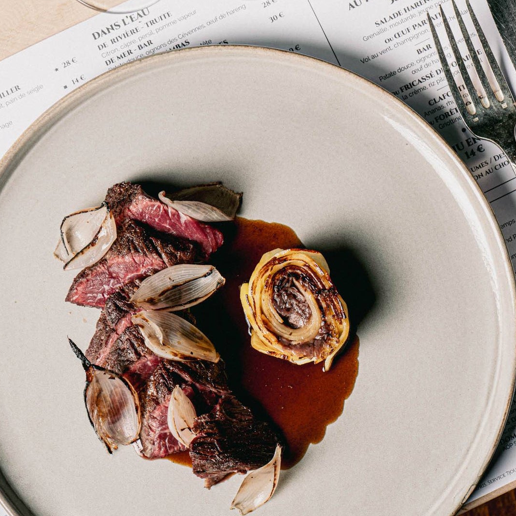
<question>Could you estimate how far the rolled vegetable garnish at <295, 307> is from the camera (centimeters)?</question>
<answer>Its depth is about 35.5 cm.</answer>
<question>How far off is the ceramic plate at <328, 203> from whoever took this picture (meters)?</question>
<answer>0.368 m from the camera.</answer>
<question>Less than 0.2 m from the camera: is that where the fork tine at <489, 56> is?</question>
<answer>No</answer>
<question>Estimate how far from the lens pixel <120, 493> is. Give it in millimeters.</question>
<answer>It's roughly 374 mm from the lens.</answer>
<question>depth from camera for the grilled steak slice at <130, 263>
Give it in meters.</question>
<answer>Somewhere near 0.363 m.</answer>
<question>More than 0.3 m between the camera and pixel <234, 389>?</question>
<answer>Yes</answer>
